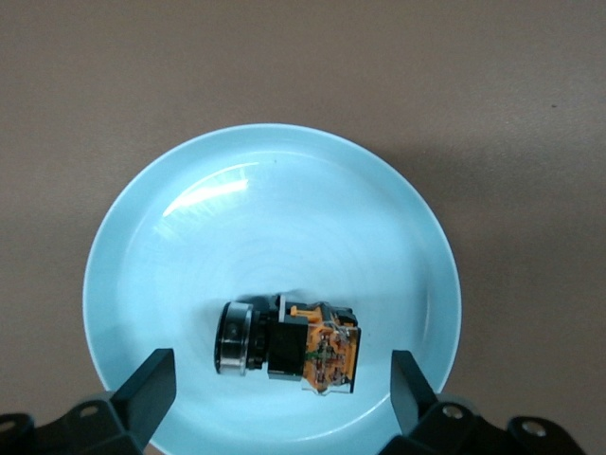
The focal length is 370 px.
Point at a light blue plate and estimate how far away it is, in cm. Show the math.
Position in the image: (251, 209)
Edge pixels: (84, 289), (458, 289)
Apparent size = 458 - 84 = 374 px
Actual size: about 18.3 cm
Distance = focal length * actual size / apparent size = 370 * 18.3 / 374 = 18.1 cm
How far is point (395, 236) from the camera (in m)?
0.184
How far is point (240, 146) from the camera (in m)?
0.176
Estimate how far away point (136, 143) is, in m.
0.189
